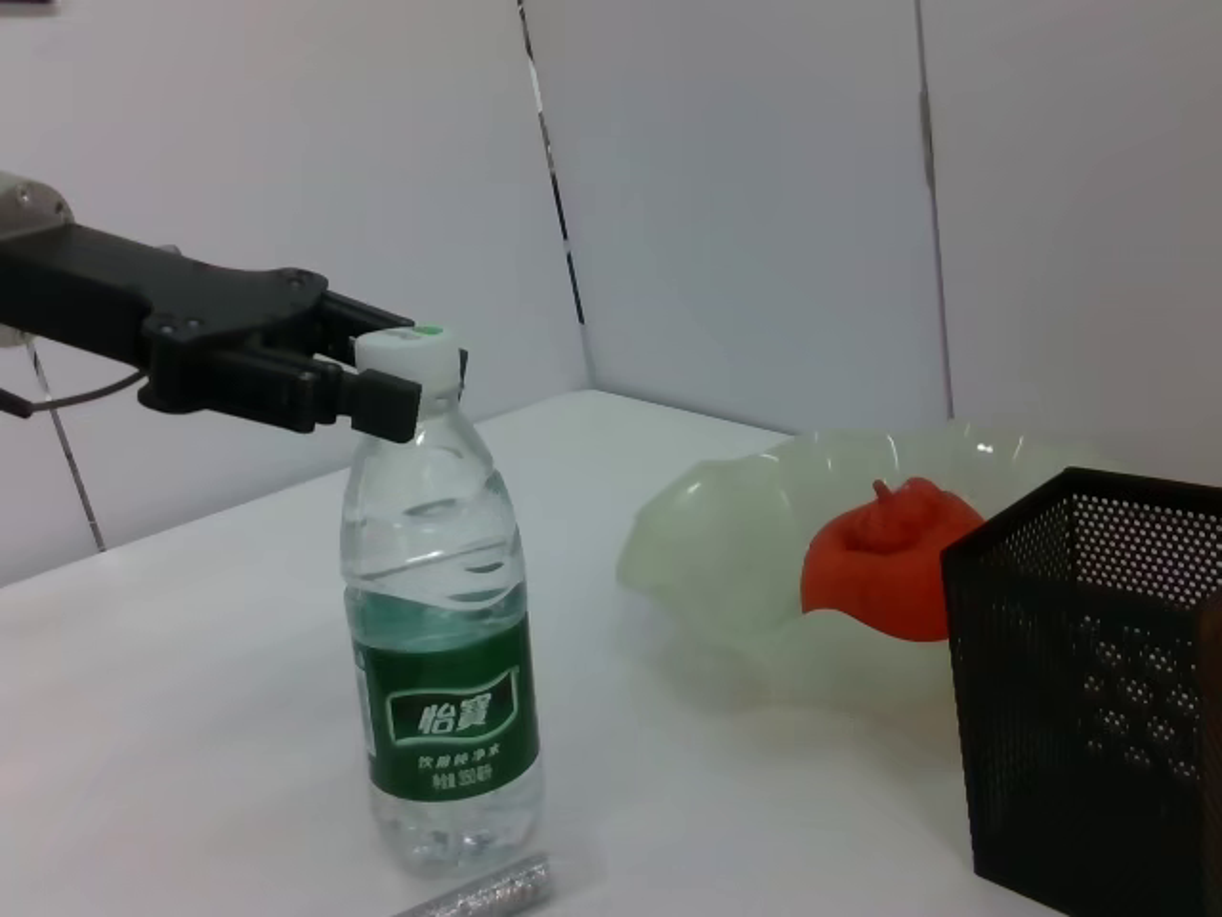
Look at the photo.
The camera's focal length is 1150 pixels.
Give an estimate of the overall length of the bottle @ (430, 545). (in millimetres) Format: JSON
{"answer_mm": 187}
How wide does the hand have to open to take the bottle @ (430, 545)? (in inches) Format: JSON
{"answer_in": 2.2}
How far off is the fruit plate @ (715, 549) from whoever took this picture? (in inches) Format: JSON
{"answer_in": 21.8}
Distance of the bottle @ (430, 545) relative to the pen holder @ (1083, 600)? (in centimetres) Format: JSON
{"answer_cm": 18.7}
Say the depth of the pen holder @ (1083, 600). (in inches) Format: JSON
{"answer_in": 11.6}
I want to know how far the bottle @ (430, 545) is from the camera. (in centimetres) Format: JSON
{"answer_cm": 35.8}
